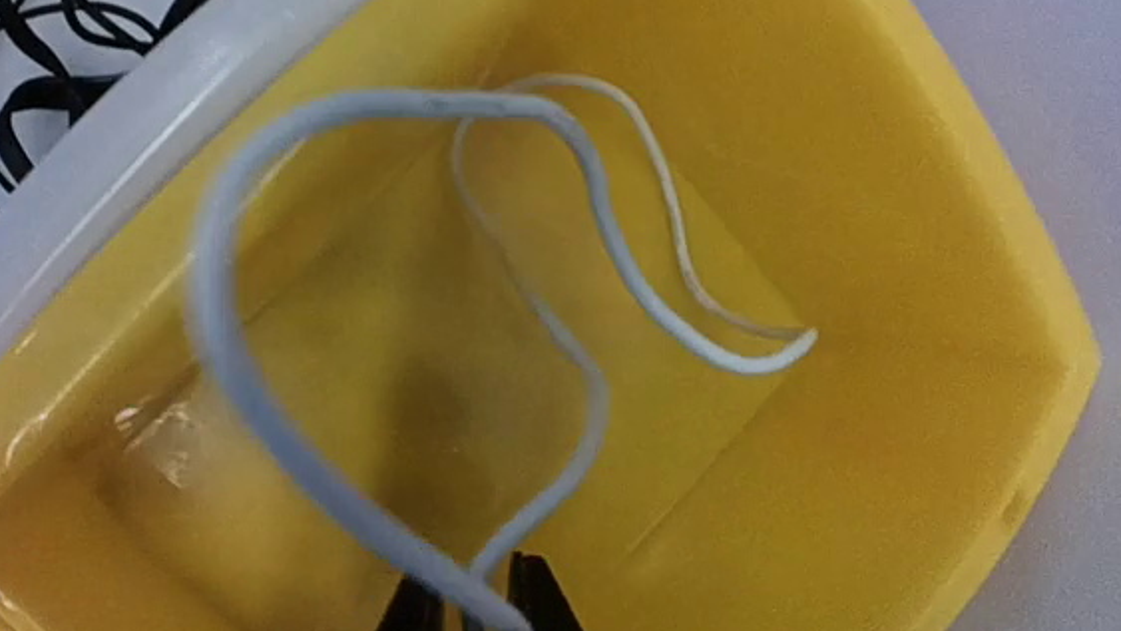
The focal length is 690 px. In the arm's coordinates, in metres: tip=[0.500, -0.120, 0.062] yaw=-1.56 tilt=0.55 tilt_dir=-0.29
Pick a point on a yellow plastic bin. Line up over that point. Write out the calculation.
Yellow plastic bin: at (771, 542)
Spot straight below the gripper: (436, 499)
Offset right in the image ~ 0.059 m
Offset up in the image ~ -0.006 m
Image right, in the arm's axes = (cos(yaw), sin(yaw)) = (cos(-1.56), sin(-1.56)) = (0.011, -1.000)
Image up, in the arm's axes = (-sin(yaw), cos(yaw)) = (1.000, 0.011)
Move = offset right * image right + offset up * image up = 0.059 * (0.011, -1.000) + (-0.006) * (1.000, 0.011) = (-0.005, -0.059) m
New position = tip + move = (0.500, -0.120) + (-0.005, -0.059) = (0.495, -0.179) m
Length of the move = sqrt((-0.005)**2 + (-0.059)**2) = 0.059 m
Lined up before the move (within 0.02 m)? 0.059 >= 0.02, so no
